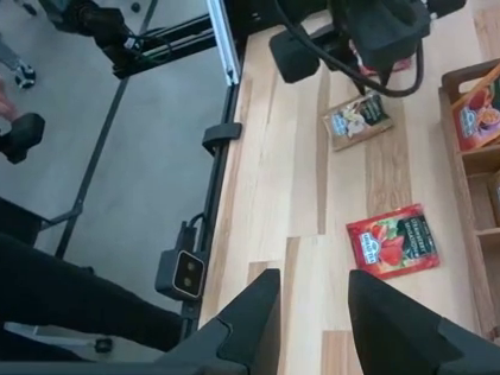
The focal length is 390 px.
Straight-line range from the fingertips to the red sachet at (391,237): 27.9 centimetres.
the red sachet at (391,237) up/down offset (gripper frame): 9.4 centimetres down.
